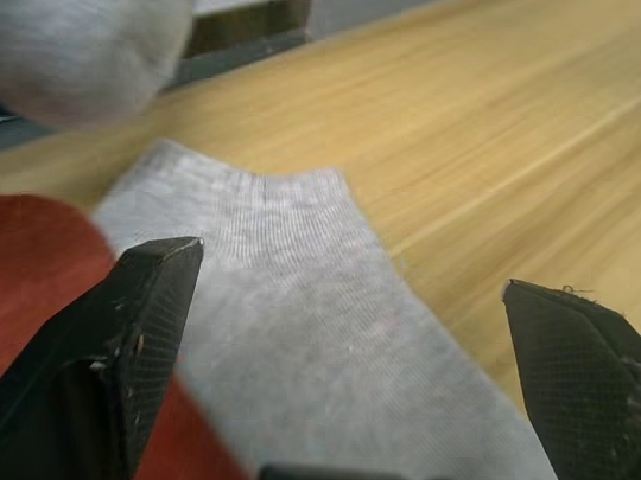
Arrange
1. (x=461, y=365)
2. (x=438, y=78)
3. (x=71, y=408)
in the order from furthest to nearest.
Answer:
(x=438, y=78) > (x=461, y=365) > (x=71, y=408)

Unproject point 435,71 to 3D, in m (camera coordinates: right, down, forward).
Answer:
(0.056, -0.083, 0.232)

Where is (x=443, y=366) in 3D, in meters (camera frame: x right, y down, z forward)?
(0.040, 0.042, 0.153)

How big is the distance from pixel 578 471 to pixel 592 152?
0.564 feet

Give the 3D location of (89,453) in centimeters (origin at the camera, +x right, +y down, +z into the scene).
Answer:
(-3.2, 3.0, 6.5)

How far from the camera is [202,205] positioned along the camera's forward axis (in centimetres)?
18.4

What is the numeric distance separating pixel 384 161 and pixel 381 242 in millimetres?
40

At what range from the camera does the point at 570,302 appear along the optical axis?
0.275 ft

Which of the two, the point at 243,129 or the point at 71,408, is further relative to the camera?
the point at 243,129

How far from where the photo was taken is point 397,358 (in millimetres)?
153

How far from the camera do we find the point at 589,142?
0.690 ft

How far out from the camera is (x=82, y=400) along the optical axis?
6.2cm

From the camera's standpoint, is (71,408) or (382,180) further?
(382,180)

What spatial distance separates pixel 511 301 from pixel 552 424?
3.2 cm

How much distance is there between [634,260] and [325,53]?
0.166 metres

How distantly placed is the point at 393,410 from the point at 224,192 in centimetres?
10.4

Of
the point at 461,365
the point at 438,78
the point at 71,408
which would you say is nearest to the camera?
the point at 71,408

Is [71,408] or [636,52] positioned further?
[636,52]

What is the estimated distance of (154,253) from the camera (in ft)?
0.281

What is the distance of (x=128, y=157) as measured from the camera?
0.197 m

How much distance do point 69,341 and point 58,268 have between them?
0.365 feet

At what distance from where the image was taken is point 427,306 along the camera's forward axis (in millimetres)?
166

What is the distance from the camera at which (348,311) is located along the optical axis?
161 mm
